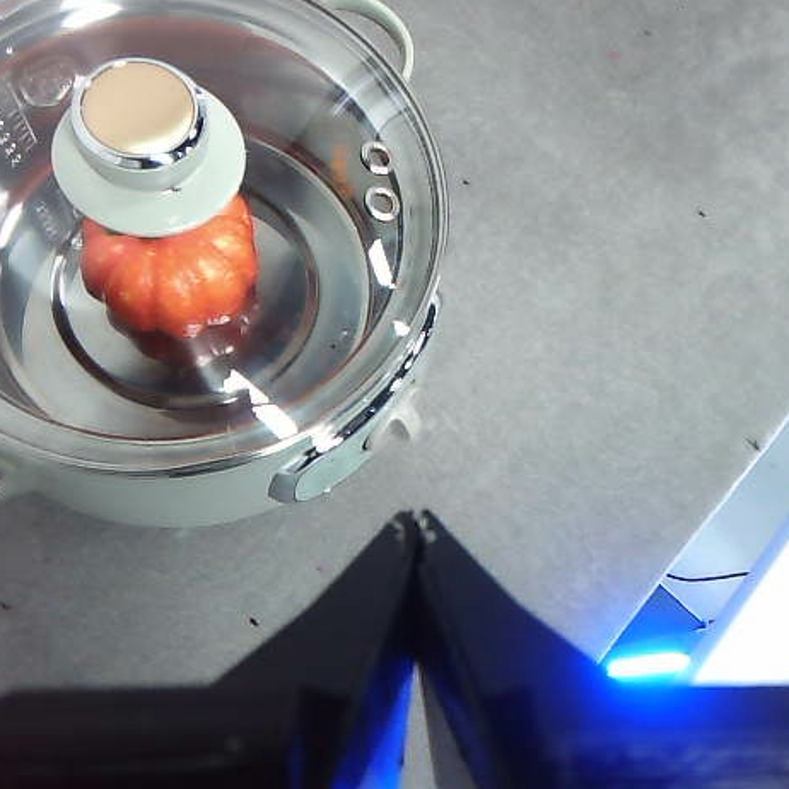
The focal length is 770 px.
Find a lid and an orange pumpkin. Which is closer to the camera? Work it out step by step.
Lid: pixel (57, 362), depth ≈ 39.6 cm
Orange pumpkin: pixel (180, 284), depth ≈ 33.3 cm
Depths: 33.3 < 39.6
Answer: orange pumpkin
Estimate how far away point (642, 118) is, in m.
0.56
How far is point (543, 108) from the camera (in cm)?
54.4
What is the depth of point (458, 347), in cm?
48.0
